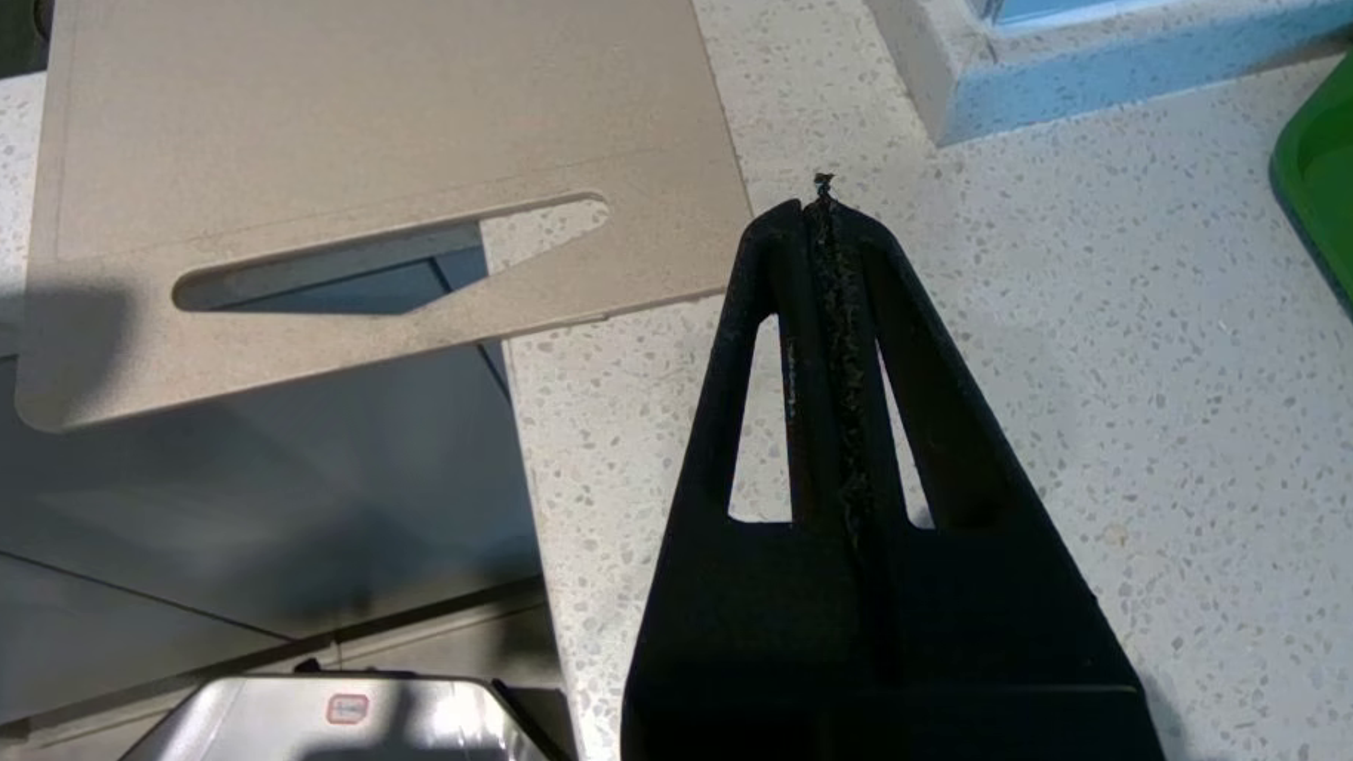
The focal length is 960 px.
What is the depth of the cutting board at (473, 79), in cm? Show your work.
True span ≈ 26.4 cm
Edge pixels: (49, 79), (711, 79)
Span in pixels = 711 − 49 = 662 px
Distance = focal length × true span / span in pixels = 960 × 26.4 / 662 = 38.3 cm
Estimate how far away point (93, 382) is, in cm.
31.9
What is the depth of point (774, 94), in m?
0.368
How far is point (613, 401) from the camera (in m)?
0.314
